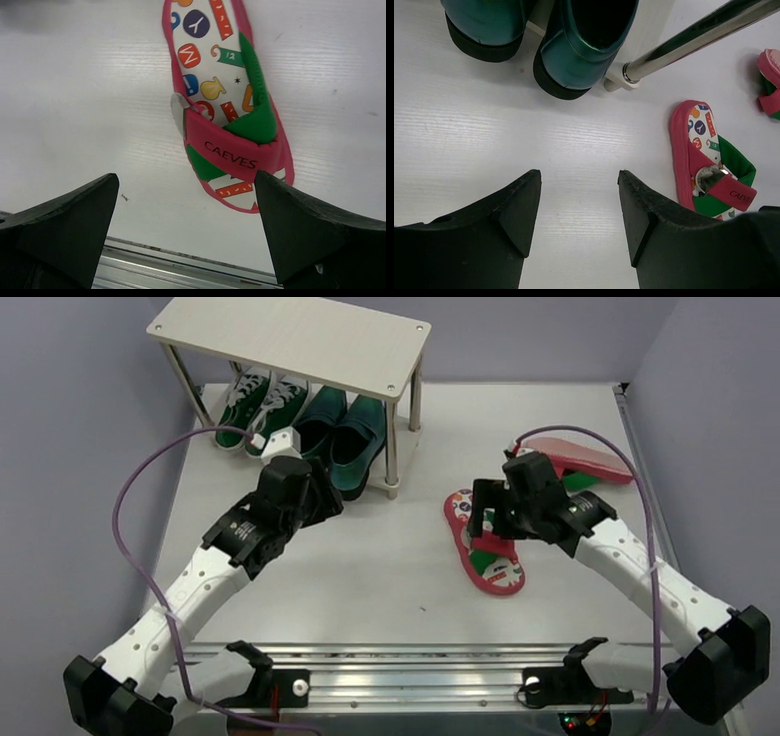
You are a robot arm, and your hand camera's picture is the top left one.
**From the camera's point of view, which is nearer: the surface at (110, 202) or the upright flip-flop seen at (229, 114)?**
The surface at (110, 202), it seems.

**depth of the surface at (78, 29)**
It's about 291 millimetres away.

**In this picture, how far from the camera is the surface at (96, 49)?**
Its depth is about 292 millimetres.

